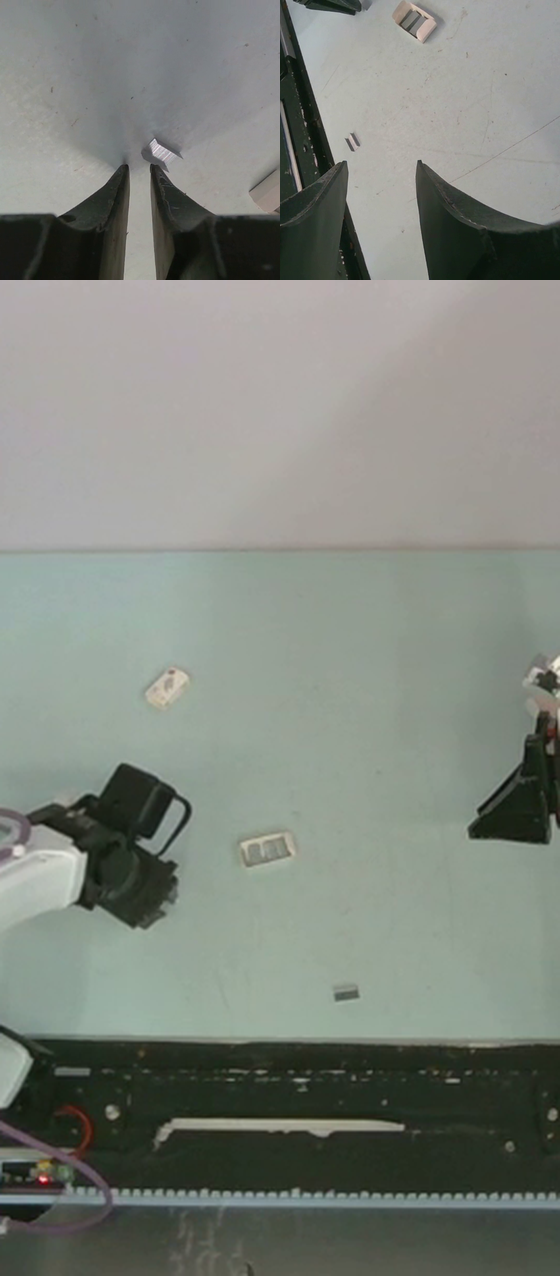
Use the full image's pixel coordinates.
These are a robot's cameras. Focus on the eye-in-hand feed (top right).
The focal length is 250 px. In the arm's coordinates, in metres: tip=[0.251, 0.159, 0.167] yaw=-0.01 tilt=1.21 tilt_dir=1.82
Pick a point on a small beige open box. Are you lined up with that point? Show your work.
Small beige open box: at (414, 22)
Where the gripper would land if lowered vertically: (461, 183)
Gap right in the image ~ -0.045 m
Gap up in the image ~ 0.222 m
Image right, in the arm's axes = (cos(yaw), sin(yaw)) = (cos(-0.01), sin(-0.01)) = (1.000, -0.010)
Image up, in the arm's axes = (-sin(yaw), cos(yaw)) = (0.010, 1.000)
Move = gap right * image right + gap up * image up = -0.045 * (1.000, -0.010) + 0.222 * (0.010, 1.000) = (-0.043, 0.222) m
Goal = tip + move = (0.251, 0.159) + (-0.043, 0.222) = (0.208, 0.381) m
Distance to move = sqrt((-0.043)**2 + 0.222**2) = 0.226 m
Lined up (within 0.02 m)? 0.226 >= 0.02, so no
